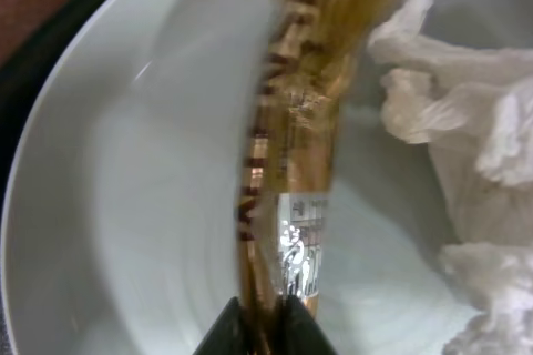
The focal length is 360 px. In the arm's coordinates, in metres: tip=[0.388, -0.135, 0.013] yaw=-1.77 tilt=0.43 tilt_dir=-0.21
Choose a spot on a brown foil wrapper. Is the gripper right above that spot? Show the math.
Brown foil wrapper: at (330, 13)
Where the gripper would land: (265, 314)
Gap right in the image ≈ 0.017 m
Gap up in the image ≈ 0.082 m
Image right, in the arm's axes = (cos(yaw), sin(yaw)) = (cos(-1.77), sin(-1.77)) = (-0.198, -0.980)
Image up, in the arm's axes = (-sin(yaw), cos(yaw)) = (0.980, -0.198)
Move = gap right × image right + gap up × image up = 0.017 × (-0.198, -0.980) + 0.082 × (0.980, -0.198) = (0.077, -0.033) m
Target = tip + move = (0.388, -0.135) + (0.077, -0.033) = (0.465, -0.168) m
Length of the move = √(0.077² + (-0.033)²) = 0.084 m
Lined up (within 0.02 m)? 0.084 ≥ 0.02, so no
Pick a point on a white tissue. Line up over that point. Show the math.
White tissue: at (513, 110)
Where the gripper would land: (265, 314)
Gap right in the image ≈ 0.060 m
Gap up in the image ≈ 0.054 m
Image right, in the arm's axes = (cos(yaw), sin(yaw)) = (cos(-1.77), sin(-1.77)) = (-0.198, -0.980)
Image up, in the arm's axes = (-sin(yaw), cos(yaw)) = (0.980, -0.198)
Move = gap right × image right + gap up × image up = 0.060 × (-0.198, -0.980) + 0.054 × (0.980, -0.198) = (0.041, -0.069) m
Target = tip + move = (0.388, -0.135) + (0.041, -0.069) = (0.429, -0.204) m
Length of the move = √(0.041² + (-0.069)²) = 0.080 m
Lined up to begin with (within 0.02 m)? 0.080 ≥ 0.02, so no
